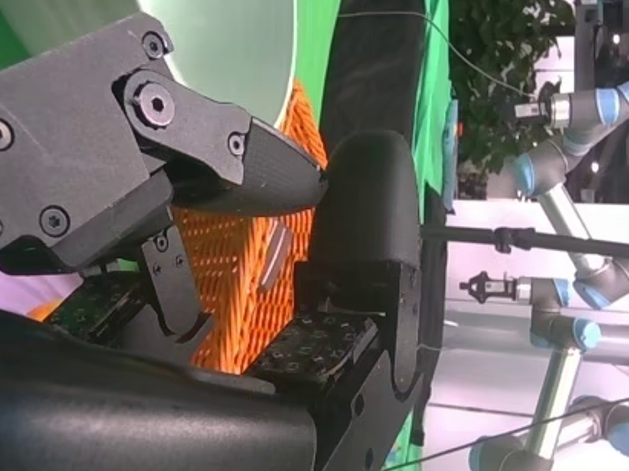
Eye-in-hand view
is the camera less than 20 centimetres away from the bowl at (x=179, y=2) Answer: No.
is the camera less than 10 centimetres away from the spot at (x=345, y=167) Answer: No.
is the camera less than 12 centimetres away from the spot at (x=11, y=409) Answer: Yes.
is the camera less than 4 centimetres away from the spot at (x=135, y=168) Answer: No.
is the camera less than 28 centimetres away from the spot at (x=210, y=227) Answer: No.
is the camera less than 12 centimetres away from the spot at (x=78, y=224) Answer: Yes.
